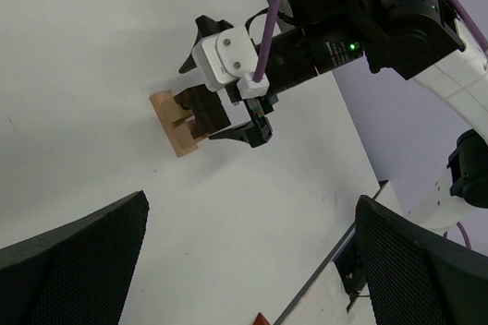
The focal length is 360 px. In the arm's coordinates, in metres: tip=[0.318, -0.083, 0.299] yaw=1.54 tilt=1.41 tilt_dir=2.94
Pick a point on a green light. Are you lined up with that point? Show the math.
Green light: at (352, 47)
Going straight down, the gripper lands at: (33, 267)
Gap right in the image ≈ 0.151 m
Gap up in the image ≈ 0.199 m
Image right, in the arm's axes = (cos(yaw), sin(yaw)) = (cos(1.54), sin(1.54)) = (0.031, 1.000)
Image up, in the arm's axes = (-sin(yaw), cos(yaw)) = (-1.000, 0.031)
Move = gap right * image right + gap up * image up = 0.151 * (0.031, 1.000) + 0.199 * (-1.000, 0.031) = (-0.194, 0.157) m
New position = tip + move = (0.318, -0.083) + (-0.194, 0.157) = (0.124, 0.074) m
Distance to move = sqrt((-0.194)^2 + 0.157^2) = 0.250 m
Lined up (within 0.02 m)? 0.250 >= 0.02, so no
